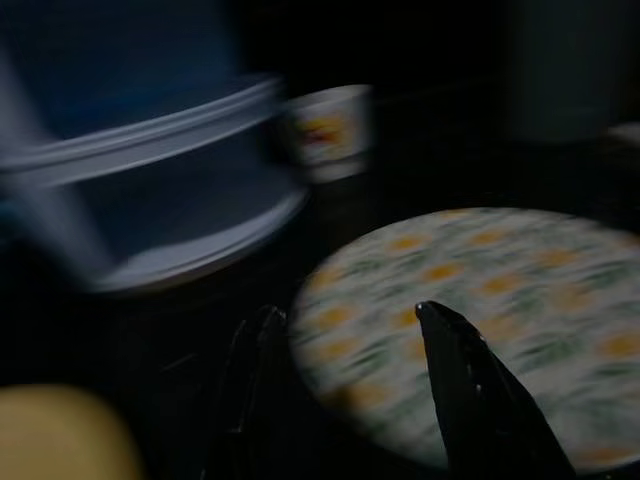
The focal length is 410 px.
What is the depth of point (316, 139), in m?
0.409
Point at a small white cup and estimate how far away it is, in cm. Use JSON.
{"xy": [330, 119], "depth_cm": 39.6}
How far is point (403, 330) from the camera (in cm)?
21.7
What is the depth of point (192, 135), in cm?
27.0
